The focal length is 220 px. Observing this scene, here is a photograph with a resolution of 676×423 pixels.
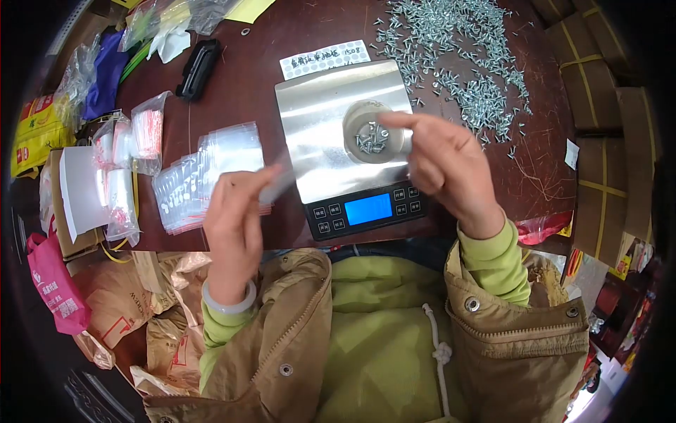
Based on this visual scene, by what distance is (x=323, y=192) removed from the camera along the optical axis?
0.263 meters

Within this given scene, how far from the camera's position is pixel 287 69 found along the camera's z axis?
0.257m

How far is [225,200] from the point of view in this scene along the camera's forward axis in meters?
0.164

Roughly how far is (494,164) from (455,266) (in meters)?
0.194

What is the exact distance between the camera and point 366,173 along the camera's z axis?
258 millimetres

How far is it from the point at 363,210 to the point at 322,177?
0.227ft

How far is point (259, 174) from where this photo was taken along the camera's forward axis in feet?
0.572

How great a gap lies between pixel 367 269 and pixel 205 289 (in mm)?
220

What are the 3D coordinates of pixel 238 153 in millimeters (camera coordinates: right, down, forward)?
(-140, -79, 274)

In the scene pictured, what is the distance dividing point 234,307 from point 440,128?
11.08 inches

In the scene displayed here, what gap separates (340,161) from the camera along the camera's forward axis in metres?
0.253

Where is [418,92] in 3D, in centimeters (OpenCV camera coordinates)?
(11.5, -16.8, 26.1)

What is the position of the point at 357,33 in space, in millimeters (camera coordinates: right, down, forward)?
(29, -266, 246)

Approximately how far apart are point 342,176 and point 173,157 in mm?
300

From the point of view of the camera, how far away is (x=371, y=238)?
304 mm

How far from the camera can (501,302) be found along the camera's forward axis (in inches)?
5.71

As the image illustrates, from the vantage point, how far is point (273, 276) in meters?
0.377
